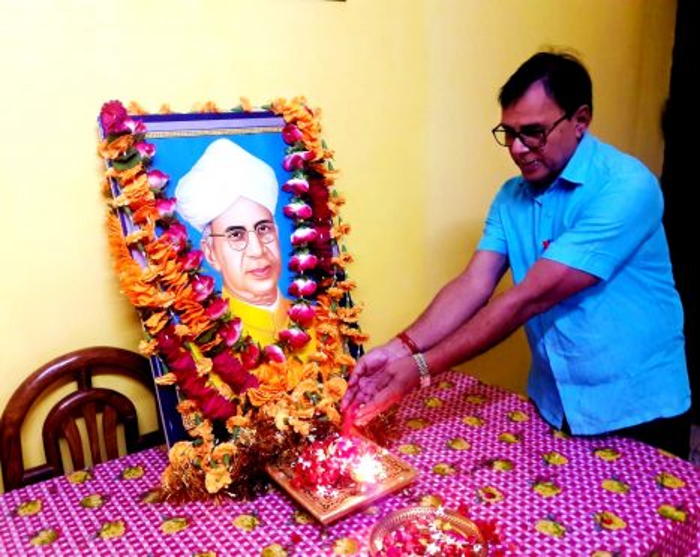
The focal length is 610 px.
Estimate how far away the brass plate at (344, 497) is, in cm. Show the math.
Edges: (290, 497), (411, 466)
Real span ≈ 24.0 cm
Span in the image = sqrt((411 - 290)^2 + (497 - 466)^2) = 125 px
Depth = focal length * real span / span in the image = 610 * 24.0 / 125 = 117.1 cm
